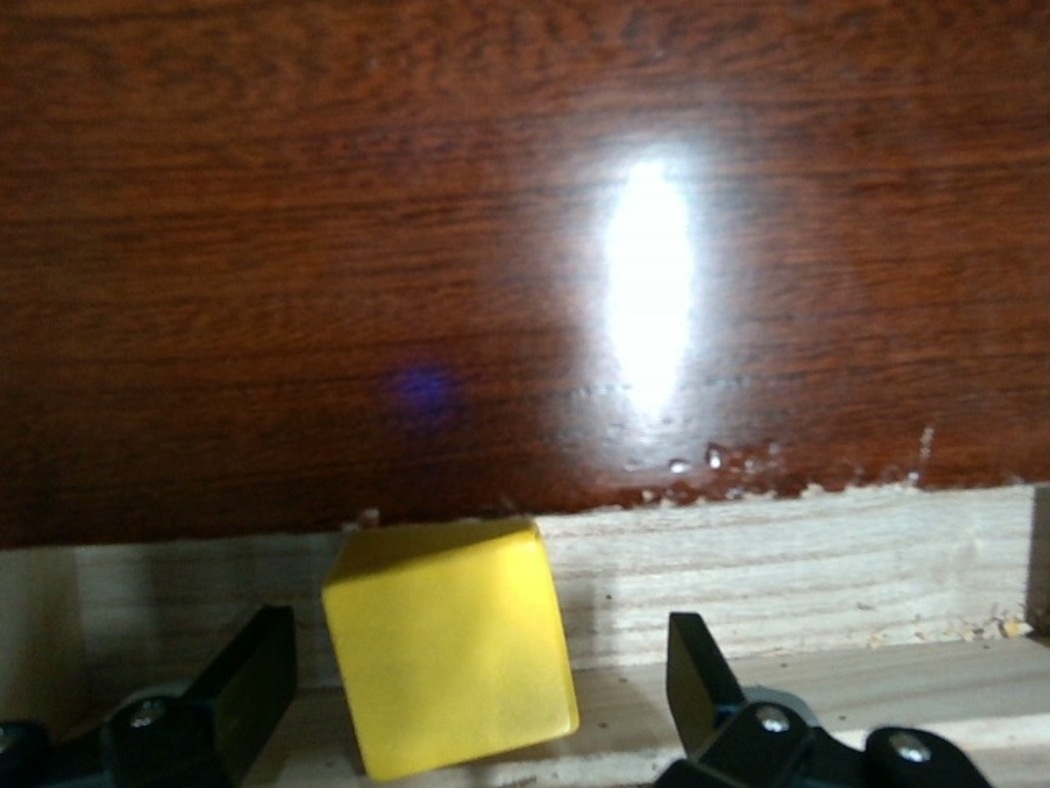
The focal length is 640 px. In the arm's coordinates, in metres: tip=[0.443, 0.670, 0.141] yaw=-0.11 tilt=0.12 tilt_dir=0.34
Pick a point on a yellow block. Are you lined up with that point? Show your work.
Yellow block: at (451, 649)
Spot straight below the gripper: (487, 627)
Gap right in the image ~ -0.010 m
Gap up in the image ~ 0.005 m (measured parallel to the ground, though from here the point appears below the landing spot)
Image right, in the arm's axes = (cos(yaw), sin(yaw)) = (cos(-0.11), sin(-0.11)) = (0.994, -0.110)
Image up, in the arm's axes = (-sin(yaw), cos(yaw)) = (0.110, 0.994)
Move = gap right * image right + gap up * image up = -0.010 * (0.994, -0.110) + 0.005 * (0.110, 0.994) = (-0.009, 0.006) m
Target = tip + move = (0.443, 0.670) + (-0.009, 0.006) = (0.434, 0.676) m
Distance to move = sqrt((-0.009)**2 + 0.006**2) = 0.011 m
Lined up (within 0.02 m)? 0.011 < 0.02, so yes
